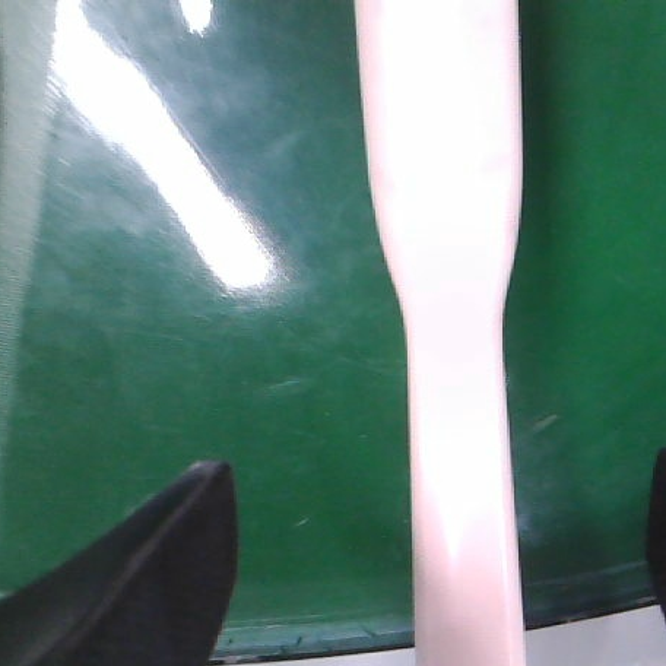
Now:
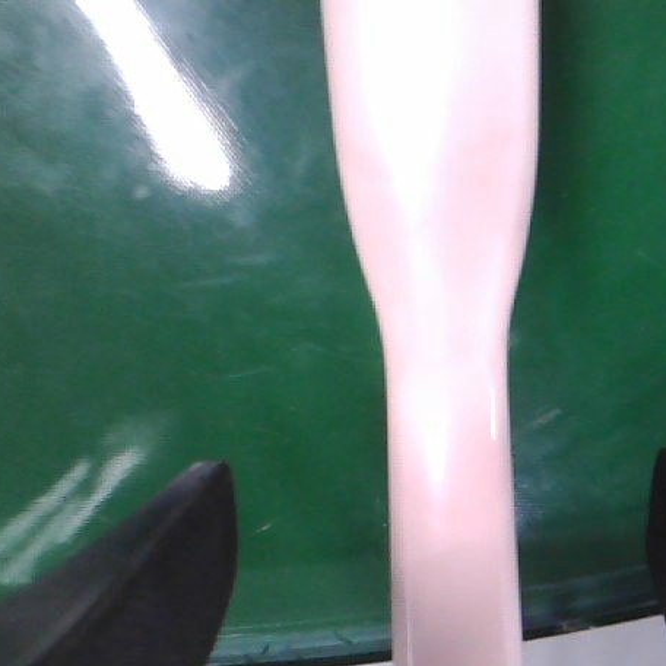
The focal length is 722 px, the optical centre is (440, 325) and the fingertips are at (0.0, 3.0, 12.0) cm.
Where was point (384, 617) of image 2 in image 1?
[406, 610]
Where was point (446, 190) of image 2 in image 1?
[452, 205]
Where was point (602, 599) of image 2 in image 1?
[600, 595]
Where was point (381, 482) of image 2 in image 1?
[403, 482]
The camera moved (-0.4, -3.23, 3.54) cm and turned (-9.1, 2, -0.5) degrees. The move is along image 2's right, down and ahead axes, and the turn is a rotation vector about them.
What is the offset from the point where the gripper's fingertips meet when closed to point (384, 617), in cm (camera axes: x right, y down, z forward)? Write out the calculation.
In image 1: (406, 610)
Lens distortion: small
Corrected for the turn = (406, 610) rotated by (9.1, -2, 0.5) degrees = (381, 484)
Parallax in y = 484 - 617 = -133 px
Pixels from centre = 484 - 325 = 159 px
Depth = (focal length * move down - pixels from centre * move ahead) / parallax = (722 * (-3.23) - 159 * 3.54) / (-133) = (-2332.06 - 562.86) / (-133) = -2894.92 / (-133) = 21.8 cm
Right of the camera = (x - centre x) * depth / focal length = (384 - 440) * 21.8 / 722 = -1.7 cm
Down from the camera = (y - centre y) * depth / focal length = (617 - 325) * 21.8 / 722 = 8.8 cm
From the fingertips = (right, down, depth) - fingertips = (-1.7, 8.8, 21.8) - (0.0, 3.0, 12.0) = (-1.7, 5.8, 9.8) cm
Between the fingers? no
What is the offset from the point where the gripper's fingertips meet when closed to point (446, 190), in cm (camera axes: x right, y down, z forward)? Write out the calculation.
In image 1: (452, 205)
Lens distortion: small
Corrected for the turn = (452, 205) rotated by (9.1, -2, 0.5) degrees = (428, 83)
Parallax in y = 83 - 190 = -107 px
Pixels from centre = 83 - 325 = -242 px
Depth = (focal length * move down - pixels from centre * move ahead) / parallax = (722 * (-3.23) - (-242) * 3.54) / (-107) = (-2332.06 - (-856.68)) / (-107) = -1475.38 / (-107) = 13.8 cm
Right of the camera = (x - centre x) * depth / focal length = (446 - 440) * 13.8 / 722 = 0.1 cm
Down from the camera = (y - centre y) * depth / focal length = (190 - 325) * 13.8 / 722 = -2.6 cm
From the fingertips = (right, down, depth) - fingertips = (0.1, -2.6, 13.8) - (0.0, 3.0, 12.0) = (0.1, -5.6, 1.8) cm
Between the fingers? no
